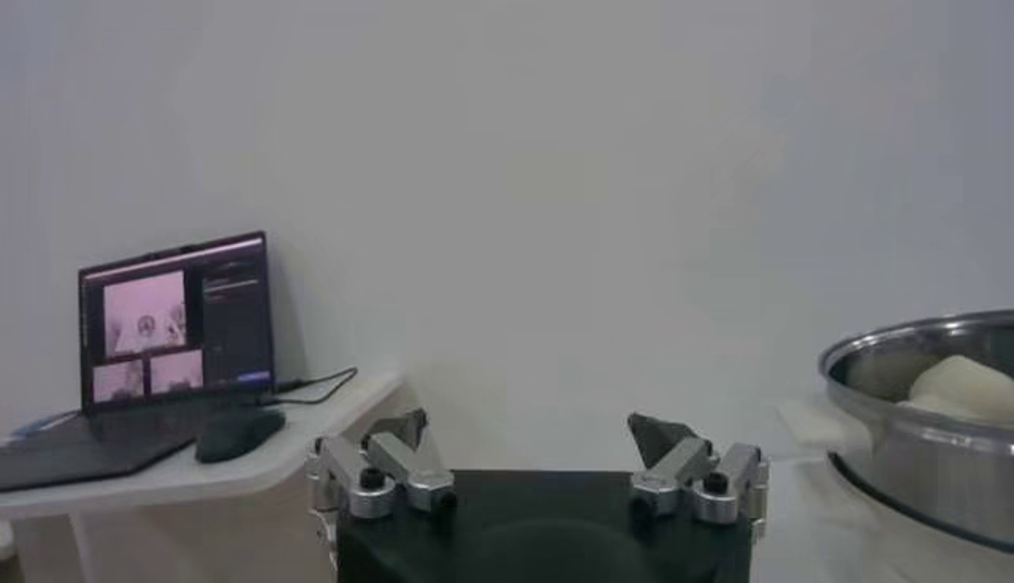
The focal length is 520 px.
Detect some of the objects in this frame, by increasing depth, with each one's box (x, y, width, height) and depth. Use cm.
metal pot: [819, 311, 195, 242]; 30.3 cm
white food item: [903, 356, 111, 67]; 42.1 cm
black computer mouse: [195, 407, 90, 56]; 54.1 cm
black laptop: [0, 233, 276, 258]; 82.2 cm

